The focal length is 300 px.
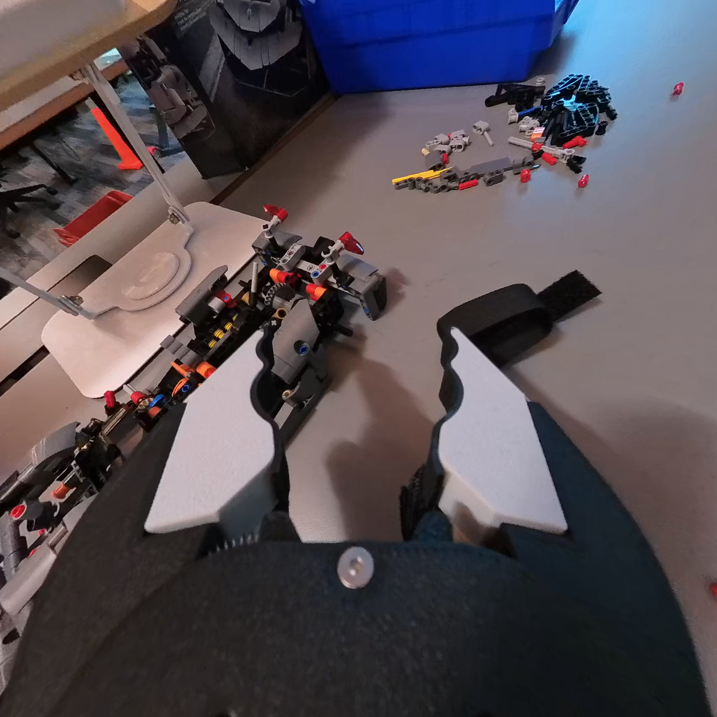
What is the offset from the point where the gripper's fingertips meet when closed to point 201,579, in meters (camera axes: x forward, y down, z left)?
(-0.104, 0.051, 0.025)

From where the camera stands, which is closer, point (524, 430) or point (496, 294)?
point (524, 430)

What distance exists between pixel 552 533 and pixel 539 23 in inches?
17.51

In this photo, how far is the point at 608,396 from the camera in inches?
6.19

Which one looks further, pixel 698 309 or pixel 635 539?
pixel 698 309

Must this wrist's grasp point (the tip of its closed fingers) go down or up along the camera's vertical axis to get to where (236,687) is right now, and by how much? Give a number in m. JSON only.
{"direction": "down", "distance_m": 0.057}

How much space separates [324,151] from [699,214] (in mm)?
352

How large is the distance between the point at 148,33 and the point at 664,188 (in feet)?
1.518

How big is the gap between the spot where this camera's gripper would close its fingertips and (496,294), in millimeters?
74

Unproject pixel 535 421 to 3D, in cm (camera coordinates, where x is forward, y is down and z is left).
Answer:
(8.2, 1.7, -4.8)

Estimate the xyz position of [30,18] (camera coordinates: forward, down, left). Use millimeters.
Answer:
(157, -177, 171)

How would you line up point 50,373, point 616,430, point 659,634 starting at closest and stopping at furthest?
point 659,634 → point 616,430 → point 50,373

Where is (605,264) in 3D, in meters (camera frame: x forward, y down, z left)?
(0.196, -0.061, -0.161)

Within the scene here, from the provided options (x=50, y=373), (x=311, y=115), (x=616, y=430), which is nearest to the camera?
(x=616, y=430)

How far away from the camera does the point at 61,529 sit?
0.434 ft

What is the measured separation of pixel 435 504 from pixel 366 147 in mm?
389

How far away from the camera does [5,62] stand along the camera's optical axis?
160mm

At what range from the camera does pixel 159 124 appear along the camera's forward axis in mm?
3126

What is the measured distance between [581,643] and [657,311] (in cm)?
20.4

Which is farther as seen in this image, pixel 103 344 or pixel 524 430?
pixel 103 344

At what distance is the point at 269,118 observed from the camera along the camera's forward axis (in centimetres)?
39.1

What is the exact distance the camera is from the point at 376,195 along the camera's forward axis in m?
0.295

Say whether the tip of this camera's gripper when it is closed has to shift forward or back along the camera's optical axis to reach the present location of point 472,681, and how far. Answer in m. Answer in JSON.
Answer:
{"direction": "back", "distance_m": 0.113}

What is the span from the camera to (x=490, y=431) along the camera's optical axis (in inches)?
3.11

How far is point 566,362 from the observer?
0.171 meters

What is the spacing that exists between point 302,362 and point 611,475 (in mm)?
161

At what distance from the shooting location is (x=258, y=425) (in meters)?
0.080
